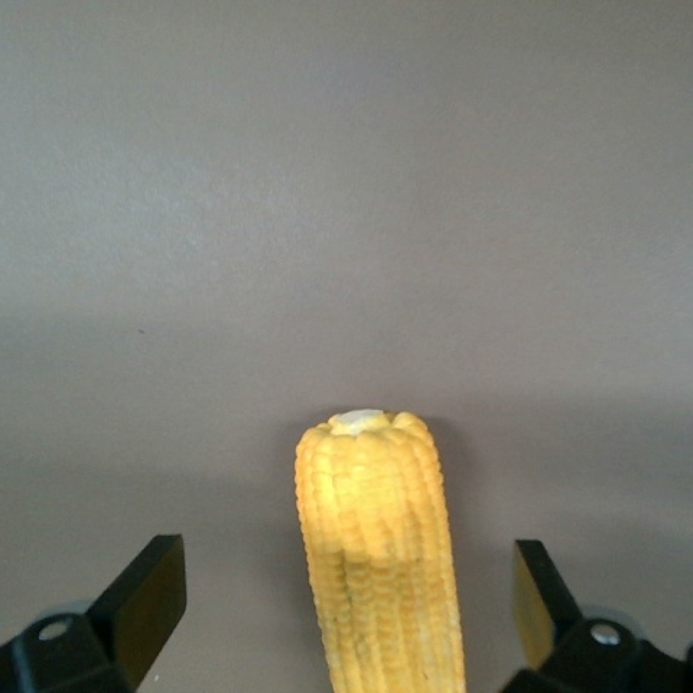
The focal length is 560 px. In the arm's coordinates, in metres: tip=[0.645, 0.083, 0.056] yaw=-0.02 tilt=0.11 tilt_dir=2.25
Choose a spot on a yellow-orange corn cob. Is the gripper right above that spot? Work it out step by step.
Yellow-orange corn cob: pixel (376, 556)
Where the gripper would land: (359, 533)
Gap right in the picture ≈ 0.005 m
Gap up in the picture ≈ -0.007 m
Picture right, in the arm's axes = (cos(yaw), sin(yaw)) = (cos(-0.02), sin(-0.02)) = (1.000, -0.020)
Picture up, in the arm's axes = (-sin(yaw), cos(yaw)) = (0.020, 1.000)
Move = gap right × picture right + gap up × picture up = 0.005 × (1.000, -0.020) + (-0.007) × (0.020, 1.000) = (0.005, -0.007) m
Target = tip + move = (0.645, 0.083) + (0.005, -0.007) = (0.650, 0.076) m
Length of the move = √(0.005² + (-0.007)²) = 0.009 m
Lined up (within 0.02 m)? 0.009 < 0.02, so yes
